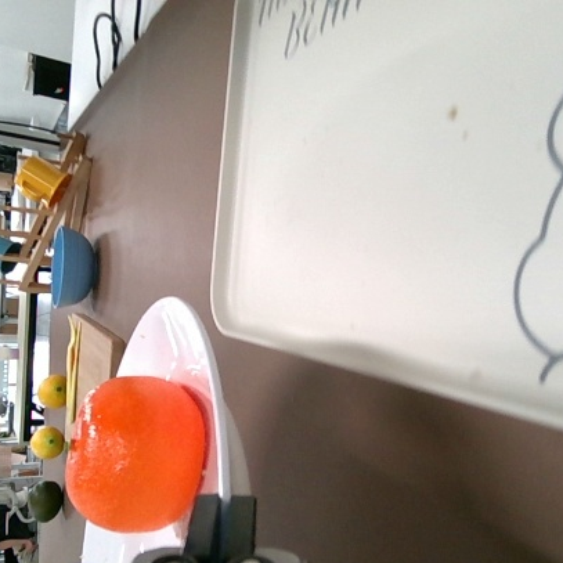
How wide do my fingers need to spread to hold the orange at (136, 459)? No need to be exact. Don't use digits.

fifty-eight millimetres

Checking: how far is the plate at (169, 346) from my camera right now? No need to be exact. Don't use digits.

two hundred sixty-one millimetres

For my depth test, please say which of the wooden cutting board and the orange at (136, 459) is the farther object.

the wooden cutting board

